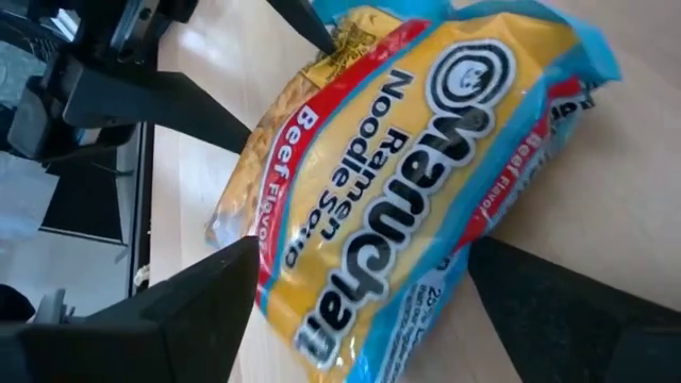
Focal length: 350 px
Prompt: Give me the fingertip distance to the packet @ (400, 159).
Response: 33 millimetres

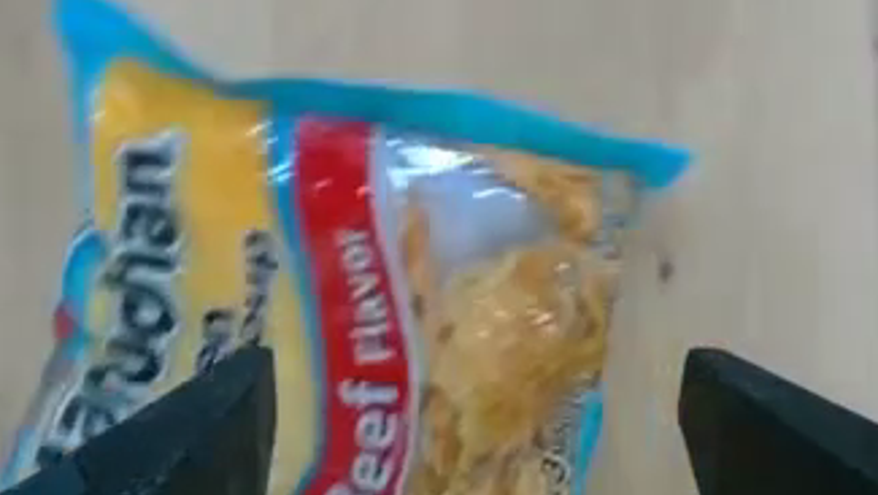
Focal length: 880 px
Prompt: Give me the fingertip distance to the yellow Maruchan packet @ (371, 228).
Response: 51 millimetres

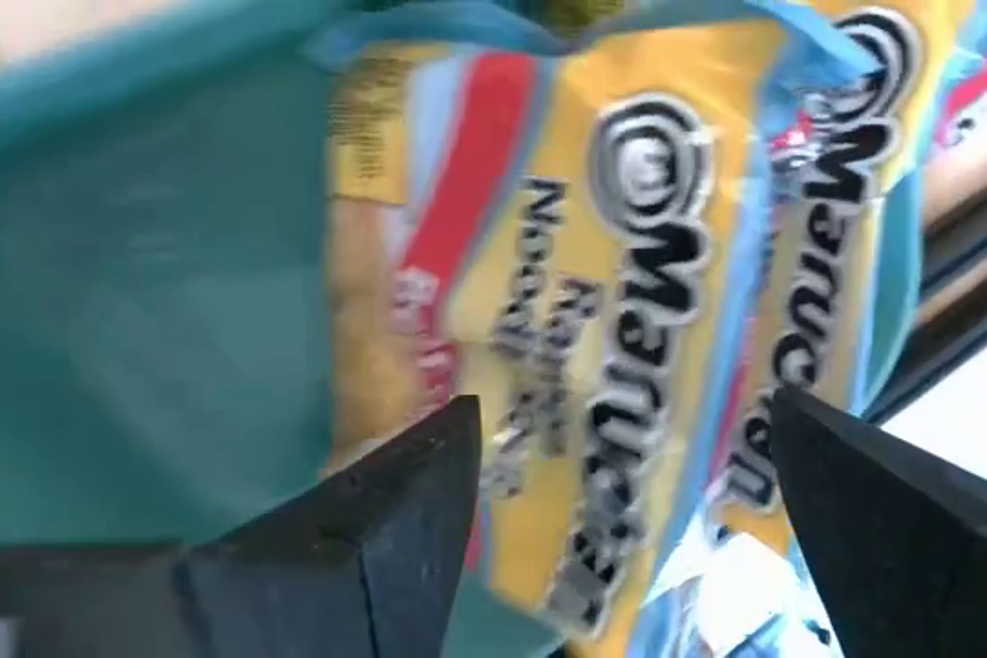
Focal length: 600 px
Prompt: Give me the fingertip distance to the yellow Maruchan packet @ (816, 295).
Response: 48 millimetres

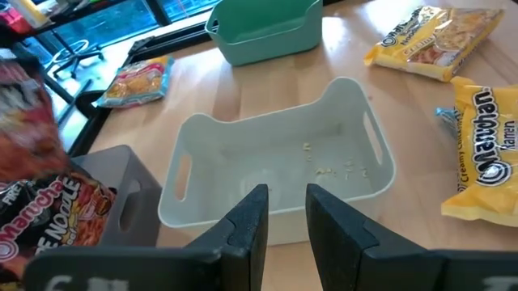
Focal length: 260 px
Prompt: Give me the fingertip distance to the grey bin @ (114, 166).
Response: 290 millimetres

